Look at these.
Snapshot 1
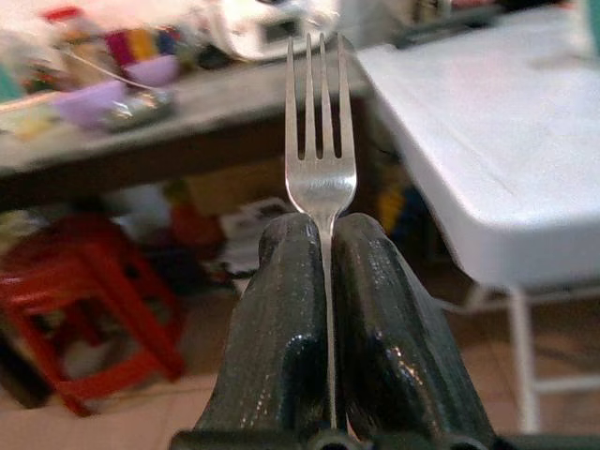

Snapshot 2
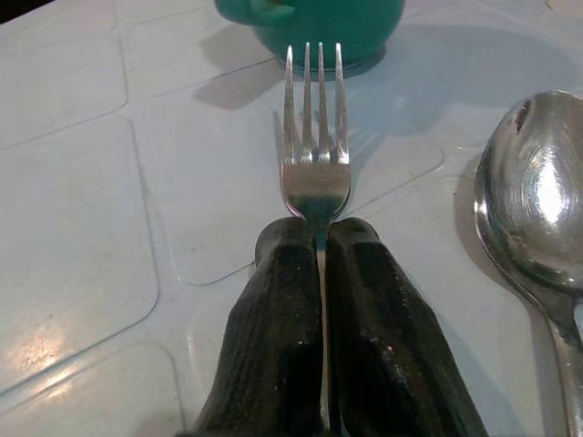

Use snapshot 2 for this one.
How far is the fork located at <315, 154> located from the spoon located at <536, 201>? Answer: 67 mm
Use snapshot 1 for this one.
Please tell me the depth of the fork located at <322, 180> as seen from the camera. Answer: 115 mm
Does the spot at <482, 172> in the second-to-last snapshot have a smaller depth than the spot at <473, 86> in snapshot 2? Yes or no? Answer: no
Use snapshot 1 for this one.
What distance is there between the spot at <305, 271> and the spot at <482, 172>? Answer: 231 mm
